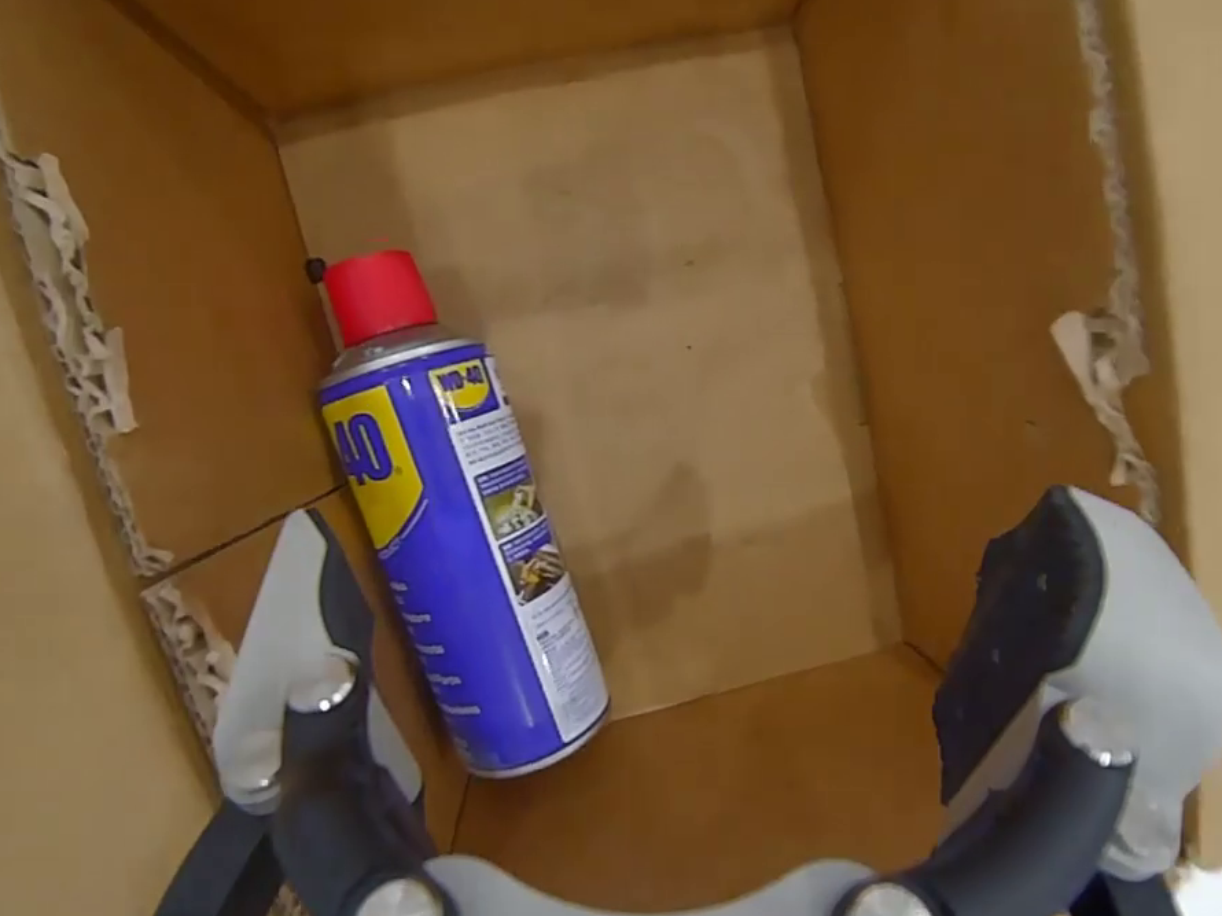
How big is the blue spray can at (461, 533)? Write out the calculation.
Physical span ≈ 19.4 cm
Edges: (357, 257), (549, 766)
Apparent span = √((549 - 357)² + (766 - 257)²) = 544 px
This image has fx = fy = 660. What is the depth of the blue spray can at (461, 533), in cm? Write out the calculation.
Distance = focal length · physical span / apparent span = 660 · 19.4 / 544 = 23.5 cm
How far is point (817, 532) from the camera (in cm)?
30.7
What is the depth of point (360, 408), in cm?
21.6
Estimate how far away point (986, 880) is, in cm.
6.1
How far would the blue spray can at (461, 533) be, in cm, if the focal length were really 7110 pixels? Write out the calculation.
Distance = focal length · physical span / apparent span = 7110 · 19.4 / 544 = 253.6 cm
